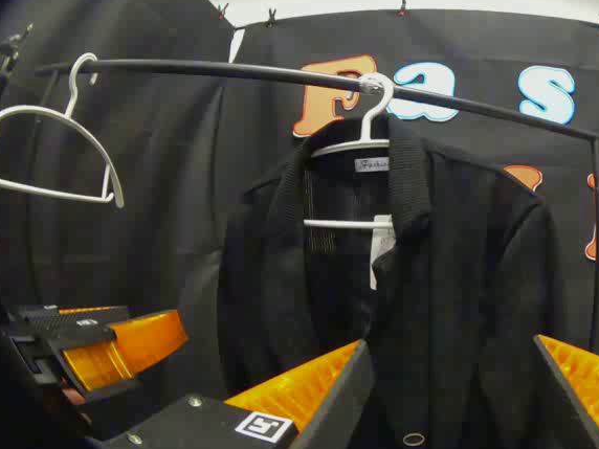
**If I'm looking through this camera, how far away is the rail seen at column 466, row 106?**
The depth is 37.2 cm.

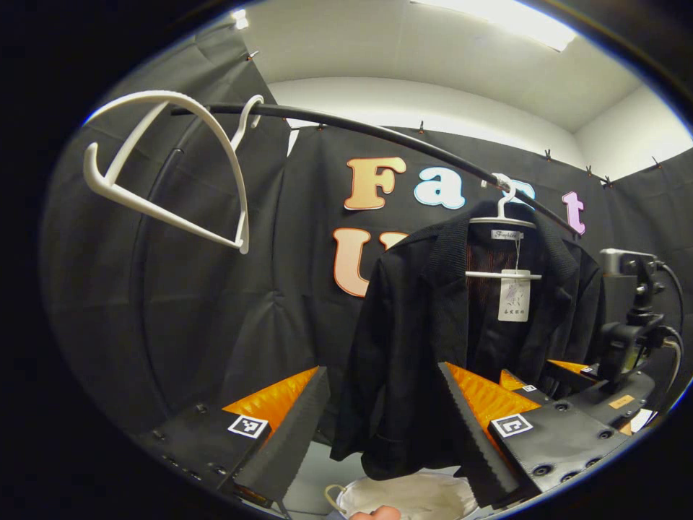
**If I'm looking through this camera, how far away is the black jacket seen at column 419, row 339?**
The depth is 29.9 cm.

